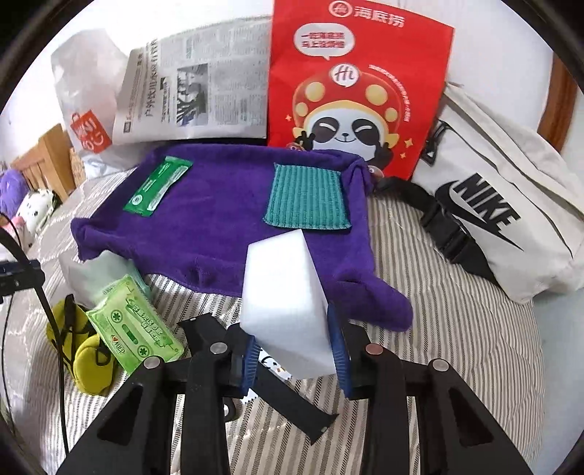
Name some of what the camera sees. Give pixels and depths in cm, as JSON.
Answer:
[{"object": "green wipe packet", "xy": [157, 186], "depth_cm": 27.3}, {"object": "red panda bag", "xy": [357, 84], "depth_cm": 22.1}, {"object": "purple towel", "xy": [226, 222], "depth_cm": 24.4}, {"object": "black strap", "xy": [292, 398], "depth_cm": 14.0}, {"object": "green tissue pack", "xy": [135, 325], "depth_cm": 12.4}, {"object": "teal cloth", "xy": [308, 199], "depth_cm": 25.2}]

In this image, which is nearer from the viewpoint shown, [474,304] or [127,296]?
[127,296]

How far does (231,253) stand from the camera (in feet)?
0.72

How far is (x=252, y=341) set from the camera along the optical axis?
84mm

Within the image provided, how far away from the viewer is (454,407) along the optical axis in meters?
0.04

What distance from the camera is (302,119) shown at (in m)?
0.28

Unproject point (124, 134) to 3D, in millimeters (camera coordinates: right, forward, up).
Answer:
(-277, 246, 182)

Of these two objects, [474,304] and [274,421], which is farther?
[474,304]

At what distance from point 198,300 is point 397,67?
0.35m

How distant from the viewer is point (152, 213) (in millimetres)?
250

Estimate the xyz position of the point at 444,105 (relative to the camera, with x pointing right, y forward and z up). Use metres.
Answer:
(0.199, 0.206, 0.192)

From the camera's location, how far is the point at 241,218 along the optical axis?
9.79 inches

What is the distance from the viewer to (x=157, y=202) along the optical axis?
0.856 ft

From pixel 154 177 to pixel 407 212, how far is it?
0.38m

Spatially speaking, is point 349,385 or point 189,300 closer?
point 349,385

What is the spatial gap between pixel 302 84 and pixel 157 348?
32.7 centimetres

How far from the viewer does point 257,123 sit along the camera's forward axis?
290 mm

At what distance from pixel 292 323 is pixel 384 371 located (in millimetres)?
37
